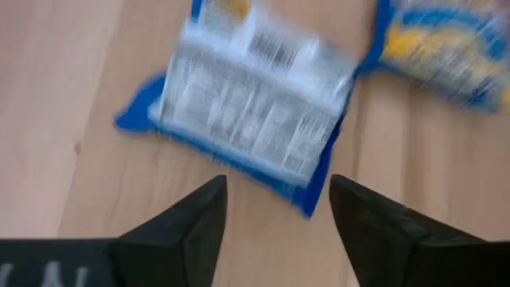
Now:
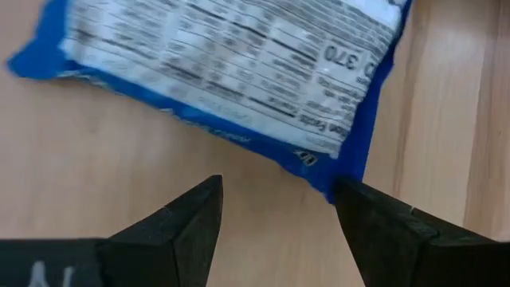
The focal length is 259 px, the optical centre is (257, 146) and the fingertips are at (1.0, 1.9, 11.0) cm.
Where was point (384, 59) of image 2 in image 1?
[333, 131]
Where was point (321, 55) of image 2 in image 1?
[296, 128]
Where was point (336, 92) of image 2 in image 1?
[305, 149]
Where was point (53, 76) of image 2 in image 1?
[142, 129]
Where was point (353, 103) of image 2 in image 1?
[315, 156]
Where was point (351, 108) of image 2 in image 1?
[314, 159]
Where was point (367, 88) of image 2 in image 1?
[323, 148]
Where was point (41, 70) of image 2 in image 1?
[135, 125]
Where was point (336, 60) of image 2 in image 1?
[305, 131]
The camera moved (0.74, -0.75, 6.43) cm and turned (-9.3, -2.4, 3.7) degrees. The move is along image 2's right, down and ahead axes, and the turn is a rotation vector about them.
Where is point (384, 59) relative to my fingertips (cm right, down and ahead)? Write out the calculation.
Match in image 1: (333, 131)
Lens distortion: small
Without the rotation = (333, 131) rotated by (9.3, 2.4, -3.7) degrees = (344, 82)
Parallax in x = 344 - 384 = -40 px
Pixels from centre = 344 - 257 = 87 px
Depth = (focal length · move right - pixels from centre · move ahead) / parallax = (259 · 0.74 - 87 · 6.43) / (-40) = (191.66 - 559.41) / (-40) = -367.75 / (-40) = 9.2 cm
Right of the camera = (x - centre x) · depth / focal length = (384 - 257) · 9.2 / 259 = 4.5 cm
Down from the camera = (y - centre y) · depth / focal length = (59 - 146) · 9.2 / 259 = -3.1 cm
Offset = (right, down, depth) - fingertips = (4.5, -3.1, 9.2) - (1.0, 1.9, 11.0) = (3.5, -5.0, -1.8) cm
If I closed now, would that point be between the fingertips? no
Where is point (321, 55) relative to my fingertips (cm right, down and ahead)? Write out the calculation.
Match in image 1: (296, 128)
Lens distortion: small, but the shift is too small to rely on once the turn is undone
Depth by eye ≈ 9.0 cm
Right of the camera = (x - centre x) · depth / focal length = (321 - 257) · 9.0 / 259 = 2.2 cm
Down from the camera = (y - centre y) · depth / focal length = (55 - 146) · 9.0 / 259 = -3.2 cm
Offset = (right, down, depth) - fingertips = (2.2, -3.2, 9.0) - (1.0, 1.9, 11.0) = (1.2, -5.1, -2.0) cm
If I closed now, would that point be between the fingertips? no
